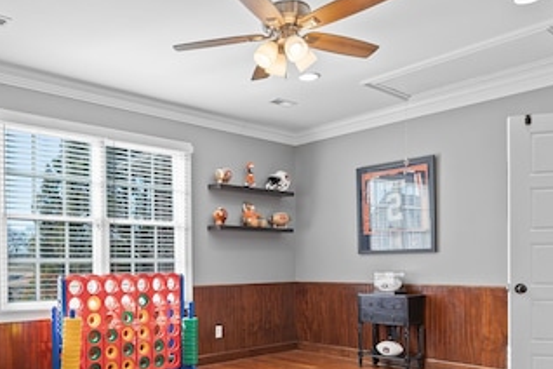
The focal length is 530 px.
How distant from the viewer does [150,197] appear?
16.8 feet

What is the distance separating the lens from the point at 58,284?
3841mm

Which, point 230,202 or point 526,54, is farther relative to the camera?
point 230,202

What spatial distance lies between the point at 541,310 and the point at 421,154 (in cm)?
238

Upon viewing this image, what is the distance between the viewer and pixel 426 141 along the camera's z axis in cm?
557

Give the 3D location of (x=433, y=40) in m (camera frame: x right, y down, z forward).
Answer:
(1.09, -1.00, 4.17)

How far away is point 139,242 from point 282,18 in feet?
9.28

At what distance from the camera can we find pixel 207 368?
17.0ft

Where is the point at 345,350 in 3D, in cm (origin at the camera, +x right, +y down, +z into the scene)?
(75, 188, 590)

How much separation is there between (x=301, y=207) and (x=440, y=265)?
6.11 ft

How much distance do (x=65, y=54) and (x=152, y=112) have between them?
1338mm

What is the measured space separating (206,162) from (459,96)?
2505 millimetres

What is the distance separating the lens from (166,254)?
17.1 ft

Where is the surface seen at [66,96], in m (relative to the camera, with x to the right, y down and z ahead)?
(-1.84, -0.77, 4.53)

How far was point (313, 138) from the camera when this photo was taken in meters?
6.53

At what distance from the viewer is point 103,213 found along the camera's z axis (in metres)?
4.63

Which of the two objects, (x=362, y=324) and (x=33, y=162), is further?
(x=362, y=324)

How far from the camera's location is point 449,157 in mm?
5401

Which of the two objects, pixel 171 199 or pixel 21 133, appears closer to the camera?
pixel 21 133

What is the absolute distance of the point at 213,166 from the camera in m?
5.75

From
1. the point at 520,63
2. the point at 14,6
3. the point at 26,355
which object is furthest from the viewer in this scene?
the point at 520,63

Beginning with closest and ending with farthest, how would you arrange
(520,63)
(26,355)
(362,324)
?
(26,355) < (520,63) < (362,324)

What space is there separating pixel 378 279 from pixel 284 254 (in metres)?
1.31
